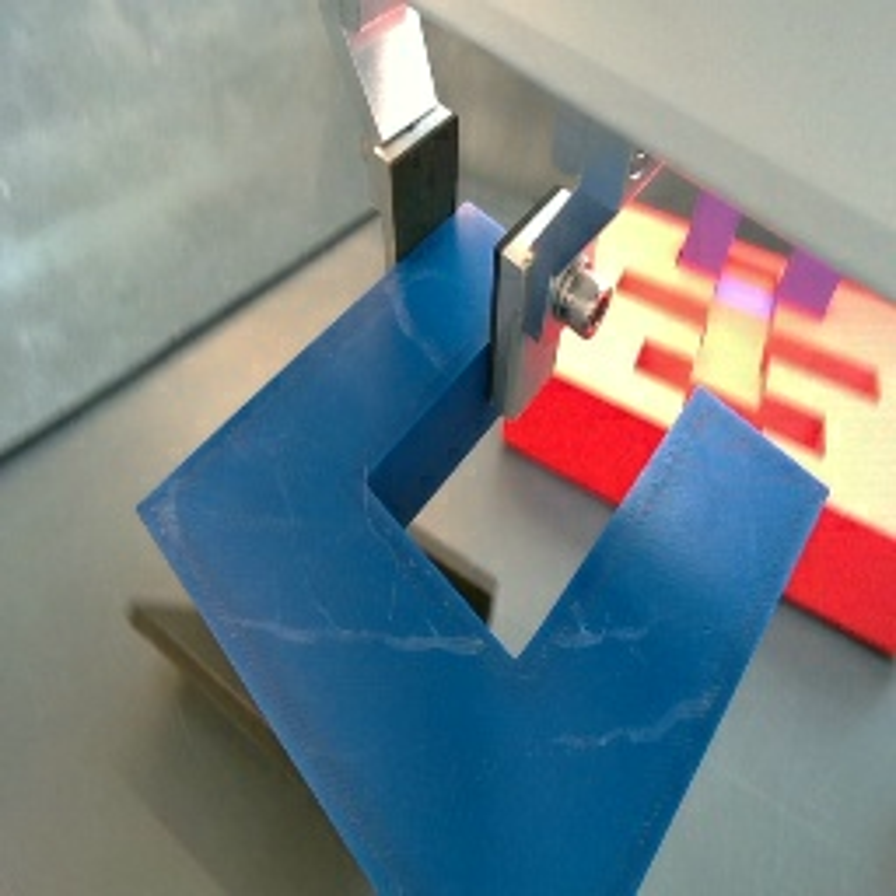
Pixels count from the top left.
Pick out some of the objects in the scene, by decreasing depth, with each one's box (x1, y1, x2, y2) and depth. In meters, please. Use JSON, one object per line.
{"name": "purple block", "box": [714, 276, 774, 322], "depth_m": 0.414}
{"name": "purple block", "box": [679, 192, 742, 276], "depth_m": 0.390}
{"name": "purple block", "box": [777, 248, 840, 318], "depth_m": 0.372}
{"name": "red puzzle board", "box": [504, 206, 896, 654], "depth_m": 0.319}

